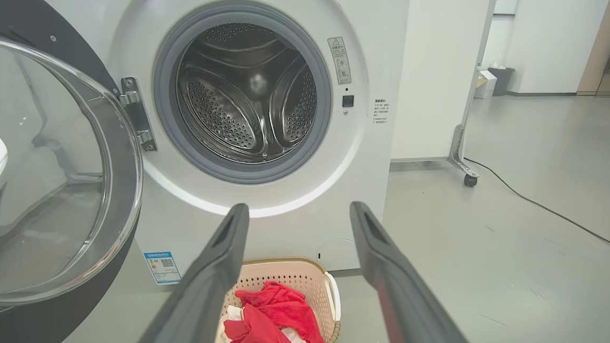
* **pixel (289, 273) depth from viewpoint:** 54.0cm
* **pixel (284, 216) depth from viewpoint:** 54.9cm
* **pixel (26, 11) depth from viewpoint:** 26.1cm
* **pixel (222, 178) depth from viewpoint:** 50.6cm
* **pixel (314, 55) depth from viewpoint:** 41.8cm
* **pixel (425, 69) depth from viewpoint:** 101.0cm
